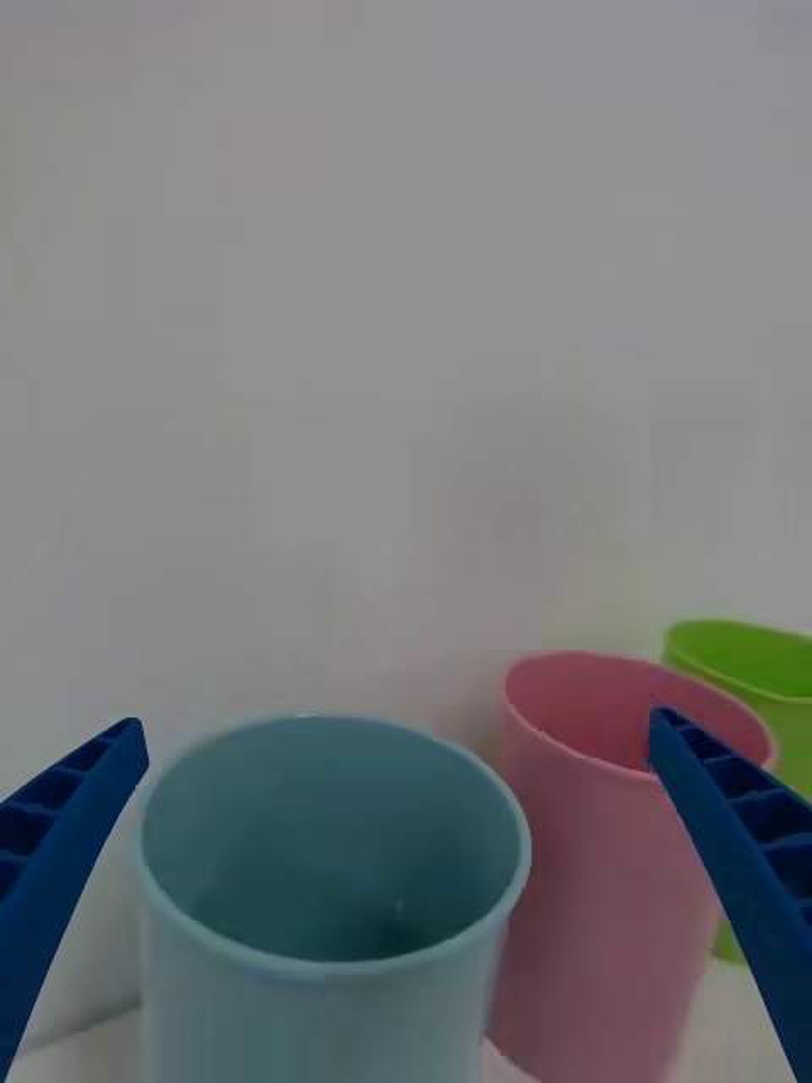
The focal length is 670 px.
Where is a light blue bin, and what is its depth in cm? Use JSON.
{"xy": [286, 901], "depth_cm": 37.2}
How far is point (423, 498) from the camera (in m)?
0.44
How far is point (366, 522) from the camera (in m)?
0.42
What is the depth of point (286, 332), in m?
0.36
